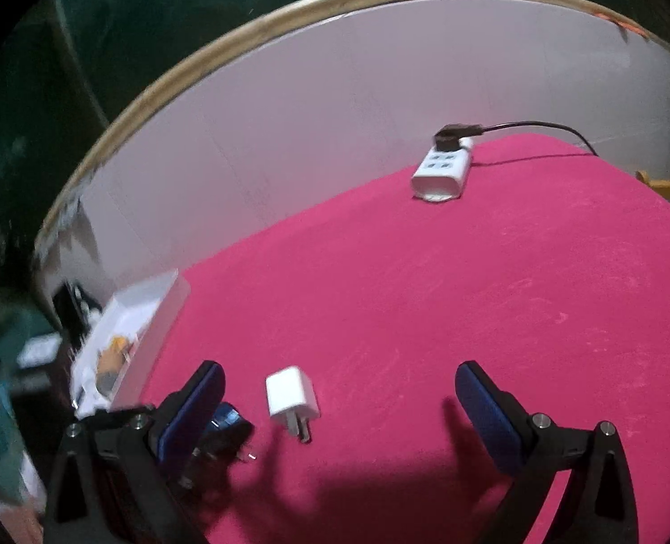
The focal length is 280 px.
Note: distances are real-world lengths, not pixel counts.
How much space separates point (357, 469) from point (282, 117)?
1.254ft

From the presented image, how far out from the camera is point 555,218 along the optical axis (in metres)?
0.186

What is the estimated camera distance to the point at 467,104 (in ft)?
1.031

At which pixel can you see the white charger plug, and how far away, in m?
(293, 398), 0.148 m

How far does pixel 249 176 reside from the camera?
1.202 feet

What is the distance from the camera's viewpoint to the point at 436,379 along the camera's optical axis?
14.7 cm

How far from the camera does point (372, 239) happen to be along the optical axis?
27.7cm

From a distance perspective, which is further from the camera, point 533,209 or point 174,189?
point 174,189

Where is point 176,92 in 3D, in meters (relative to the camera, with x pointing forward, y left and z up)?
(0.304, 0.243, 0.277)

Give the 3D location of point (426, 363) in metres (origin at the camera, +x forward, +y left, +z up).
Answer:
(0.158, -0.057, -0.056)

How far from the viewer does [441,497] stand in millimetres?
95

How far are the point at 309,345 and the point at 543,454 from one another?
181mm

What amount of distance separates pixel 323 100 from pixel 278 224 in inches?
7.58

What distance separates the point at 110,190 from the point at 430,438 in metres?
0.539

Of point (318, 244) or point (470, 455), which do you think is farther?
point (318, 244)

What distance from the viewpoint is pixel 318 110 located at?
32.0cm

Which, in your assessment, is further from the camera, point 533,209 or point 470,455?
point 533,209

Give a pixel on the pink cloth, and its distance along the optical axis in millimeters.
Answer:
(432, 315), 182 millimeters

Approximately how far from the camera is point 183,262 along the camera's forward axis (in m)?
0.441
